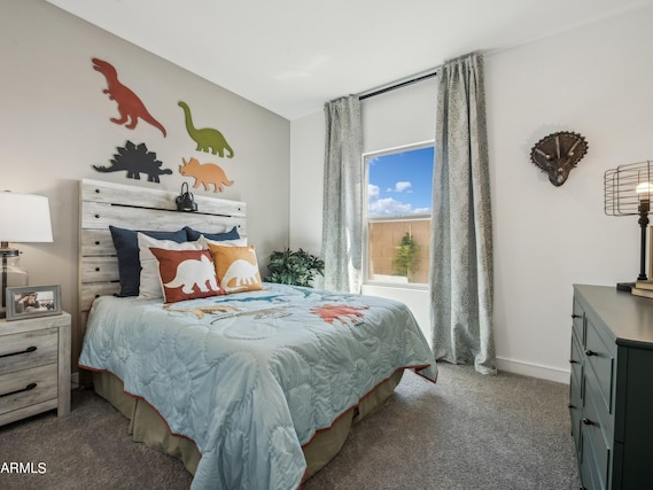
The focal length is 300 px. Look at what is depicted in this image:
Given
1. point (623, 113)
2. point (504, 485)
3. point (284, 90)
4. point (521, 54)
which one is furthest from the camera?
point (284, 90)

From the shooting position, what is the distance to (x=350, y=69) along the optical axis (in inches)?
112

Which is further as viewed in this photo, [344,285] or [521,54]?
[344,285]

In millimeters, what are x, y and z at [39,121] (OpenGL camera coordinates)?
(-1907, 825, -2063)

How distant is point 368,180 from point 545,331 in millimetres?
2177

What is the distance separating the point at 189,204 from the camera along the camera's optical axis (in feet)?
8.68

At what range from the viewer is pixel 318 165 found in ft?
12.2

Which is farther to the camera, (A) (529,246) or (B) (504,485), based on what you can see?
(A) (529,246)

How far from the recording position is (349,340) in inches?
59.9

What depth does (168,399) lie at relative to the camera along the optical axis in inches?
54.5

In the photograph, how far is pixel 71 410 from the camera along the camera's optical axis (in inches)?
73.7

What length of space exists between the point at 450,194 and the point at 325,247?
148cm

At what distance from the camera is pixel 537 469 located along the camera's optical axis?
1372 mm

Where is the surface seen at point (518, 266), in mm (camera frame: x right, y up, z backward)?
(1584, -181, -2465)

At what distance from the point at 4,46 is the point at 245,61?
61.7 inches

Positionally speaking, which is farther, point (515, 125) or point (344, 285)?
point (344, 285)

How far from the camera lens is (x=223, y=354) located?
1.21m

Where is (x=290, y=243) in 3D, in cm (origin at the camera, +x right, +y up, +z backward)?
(-46, 1, -396)

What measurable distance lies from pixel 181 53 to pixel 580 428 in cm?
363

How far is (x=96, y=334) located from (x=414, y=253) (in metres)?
2.70

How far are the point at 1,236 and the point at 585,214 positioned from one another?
365cm

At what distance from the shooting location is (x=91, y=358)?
194 centimetres

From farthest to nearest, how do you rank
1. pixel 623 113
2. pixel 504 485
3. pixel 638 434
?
pixel 623 113 → pixel 504 485 → pixel 638 434
